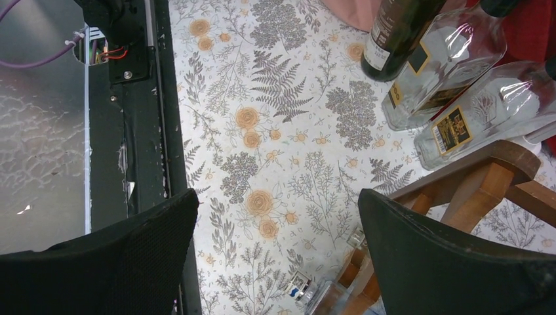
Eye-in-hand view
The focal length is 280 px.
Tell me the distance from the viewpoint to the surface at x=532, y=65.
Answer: The estimated depth of the surface at x=532, y=65 from the camera is 26.9 centimetres.
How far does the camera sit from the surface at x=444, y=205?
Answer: By my estimate, the surface at x=444, y=205 is 43.1 centimetres from the camera.
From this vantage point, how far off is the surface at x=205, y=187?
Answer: From the lens, the surface at x=205, y=187 is about 45.3 centimetres away.
